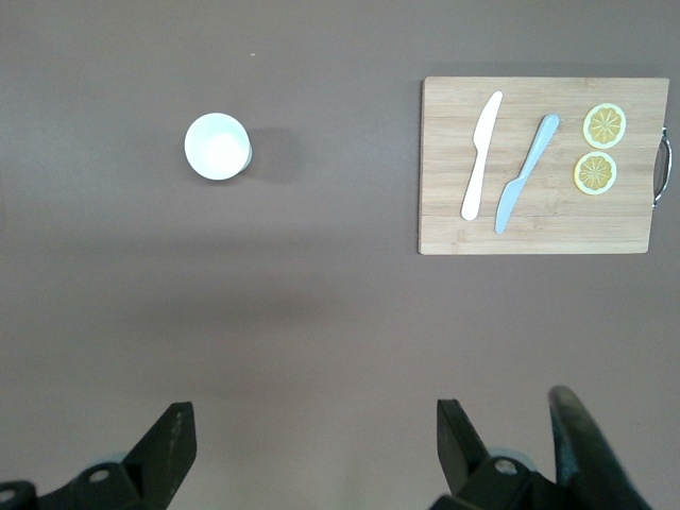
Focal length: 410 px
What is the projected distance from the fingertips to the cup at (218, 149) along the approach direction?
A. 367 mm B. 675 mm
A
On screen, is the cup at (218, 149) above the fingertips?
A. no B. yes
B
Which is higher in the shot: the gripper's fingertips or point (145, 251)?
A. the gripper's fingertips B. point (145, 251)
B
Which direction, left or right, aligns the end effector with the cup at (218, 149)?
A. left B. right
A
